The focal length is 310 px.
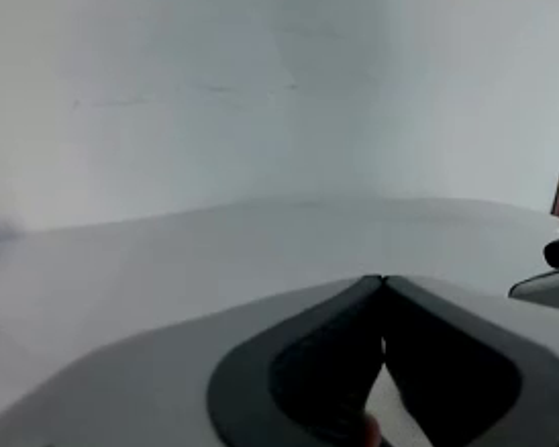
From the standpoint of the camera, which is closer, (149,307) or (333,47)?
(149,307)

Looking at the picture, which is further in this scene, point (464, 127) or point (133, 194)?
point (464, 127)

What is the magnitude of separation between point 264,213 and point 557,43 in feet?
3.486

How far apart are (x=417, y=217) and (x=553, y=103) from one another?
2.789ft

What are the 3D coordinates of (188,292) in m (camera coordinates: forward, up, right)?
(0.338, -0.072, -0.093)

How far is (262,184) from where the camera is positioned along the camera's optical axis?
1.631 ft

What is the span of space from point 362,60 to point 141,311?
0.460m

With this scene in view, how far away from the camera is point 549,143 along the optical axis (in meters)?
0.794

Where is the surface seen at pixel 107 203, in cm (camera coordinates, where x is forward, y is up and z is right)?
(43.7, 1.8, -24.0)

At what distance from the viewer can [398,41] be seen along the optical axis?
44.9 cm

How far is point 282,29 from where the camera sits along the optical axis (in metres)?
0.390

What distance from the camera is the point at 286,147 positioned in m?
0.483

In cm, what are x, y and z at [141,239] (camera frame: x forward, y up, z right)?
(41.8, -2.6, -17.7)

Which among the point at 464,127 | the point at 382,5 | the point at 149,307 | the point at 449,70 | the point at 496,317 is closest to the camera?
the point at 496,317

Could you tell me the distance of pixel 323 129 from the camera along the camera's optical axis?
19.16 inches

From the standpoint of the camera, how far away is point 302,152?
1.622ft

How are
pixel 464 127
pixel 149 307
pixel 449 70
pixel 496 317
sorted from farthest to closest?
pixel 464 127, pixel 449 70, pixel 149 307, pixel 496 317

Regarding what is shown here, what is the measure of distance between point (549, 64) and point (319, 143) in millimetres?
853

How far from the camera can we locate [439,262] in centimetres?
34.6

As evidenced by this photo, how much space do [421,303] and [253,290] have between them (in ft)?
0.868

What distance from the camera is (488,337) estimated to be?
0.064 meters

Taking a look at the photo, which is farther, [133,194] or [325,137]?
[325,137]

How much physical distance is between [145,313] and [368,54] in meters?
0.474
